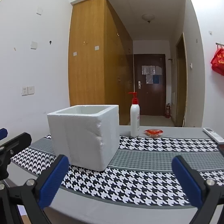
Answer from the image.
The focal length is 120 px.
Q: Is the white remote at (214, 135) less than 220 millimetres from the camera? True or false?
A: false
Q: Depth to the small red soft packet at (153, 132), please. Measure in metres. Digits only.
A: 0.527
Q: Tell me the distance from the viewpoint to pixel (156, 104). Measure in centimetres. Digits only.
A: 383.9
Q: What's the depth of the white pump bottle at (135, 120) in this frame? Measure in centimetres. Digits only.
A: 52.6
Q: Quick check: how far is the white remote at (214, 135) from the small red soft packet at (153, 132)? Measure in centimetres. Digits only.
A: 30.4
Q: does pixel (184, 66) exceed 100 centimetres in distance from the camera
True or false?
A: true
